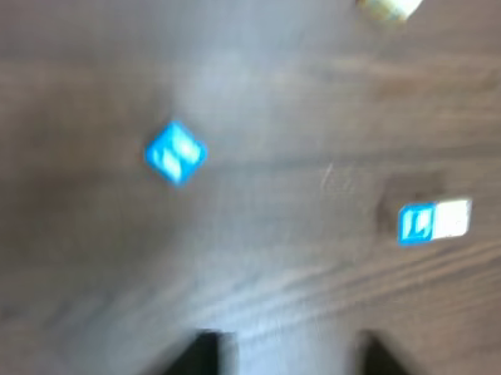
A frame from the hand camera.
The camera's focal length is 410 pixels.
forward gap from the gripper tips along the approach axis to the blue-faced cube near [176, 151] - 6.9 in.
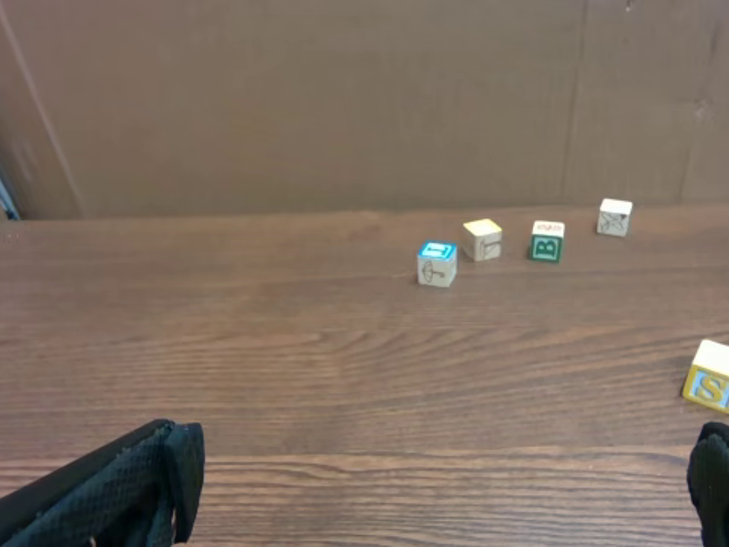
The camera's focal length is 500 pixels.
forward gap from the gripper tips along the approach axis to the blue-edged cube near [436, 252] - 13.6 in.
